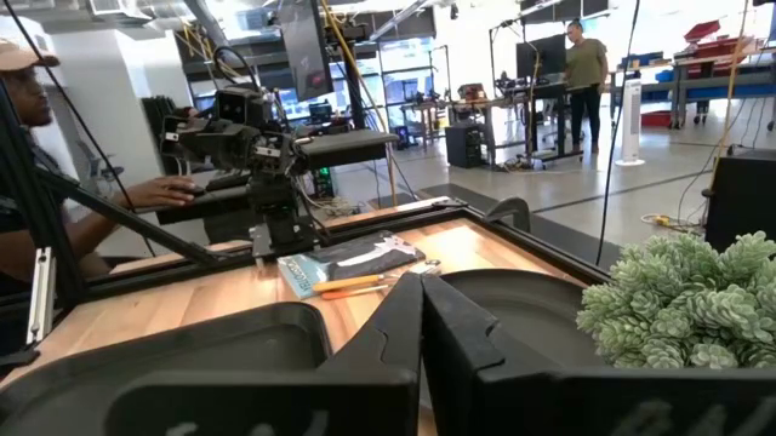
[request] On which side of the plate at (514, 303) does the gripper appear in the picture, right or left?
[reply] left
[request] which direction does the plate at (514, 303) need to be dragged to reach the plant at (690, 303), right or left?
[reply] right
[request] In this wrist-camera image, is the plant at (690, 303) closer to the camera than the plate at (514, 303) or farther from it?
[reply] closer
